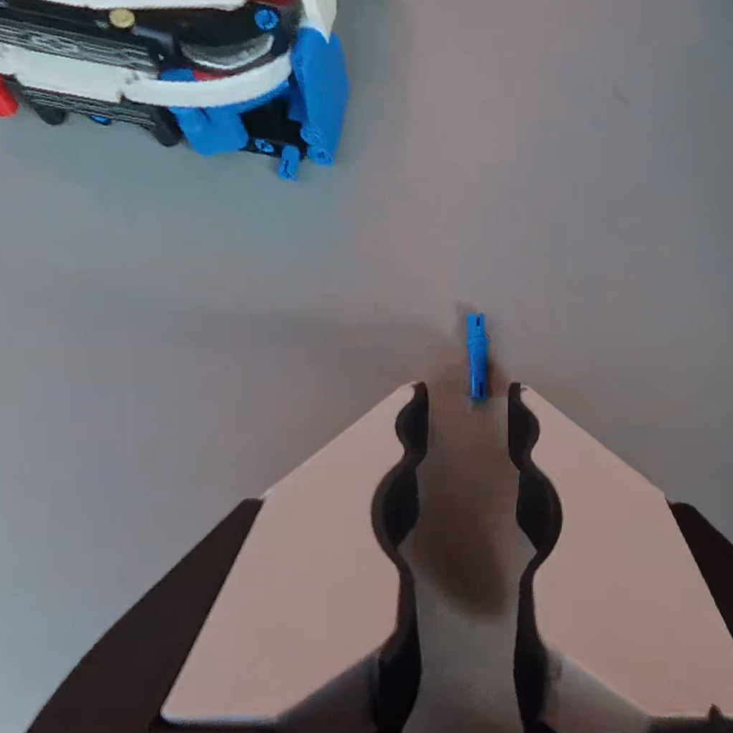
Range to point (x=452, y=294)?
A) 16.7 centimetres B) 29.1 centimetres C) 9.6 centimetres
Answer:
A
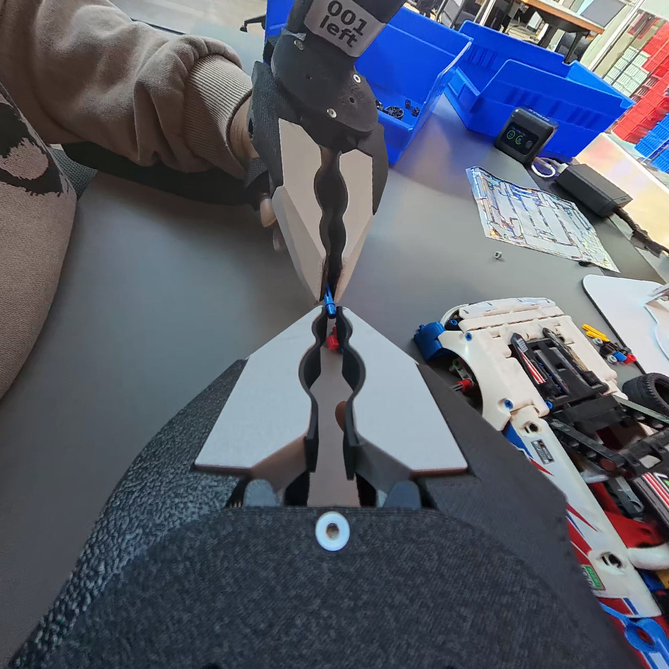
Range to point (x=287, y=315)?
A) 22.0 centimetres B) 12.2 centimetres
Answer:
A
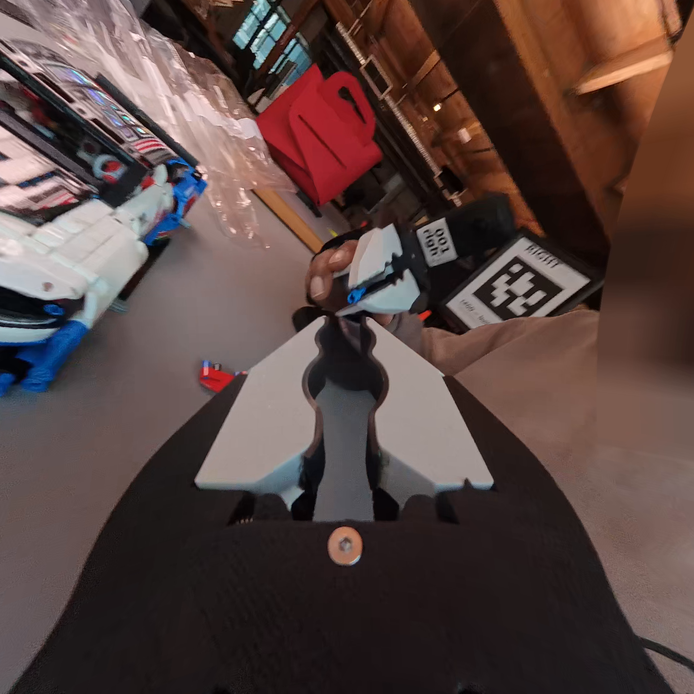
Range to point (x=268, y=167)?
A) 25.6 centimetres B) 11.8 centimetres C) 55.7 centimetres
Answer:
C
